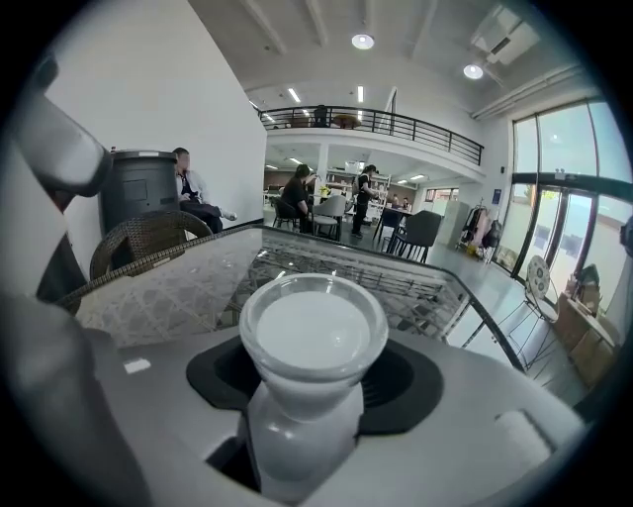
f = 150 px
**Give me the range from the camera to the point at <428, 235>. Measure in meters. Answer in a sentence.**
The estimated depth of the point at <428, 235> from the camera is 1.339 meters.

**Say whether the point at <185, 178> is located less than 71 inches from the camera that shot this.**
Yes

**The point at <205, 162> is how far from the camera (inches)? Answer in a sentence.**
Relative to the camera, the point at <205, 162> sits at a depth of 54.1 inches.

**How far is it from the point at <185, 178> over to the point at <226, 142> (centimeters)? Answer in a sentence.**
The actual distance between the point at <185, 178> and the point at <226, 142> is close to 98.8 centimeters.

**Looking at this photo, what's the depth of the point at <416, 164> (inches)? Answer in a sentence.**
The depth of the point at <416, 164> is 144.6 inches.

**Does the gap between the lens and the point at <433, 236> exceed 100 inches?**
No

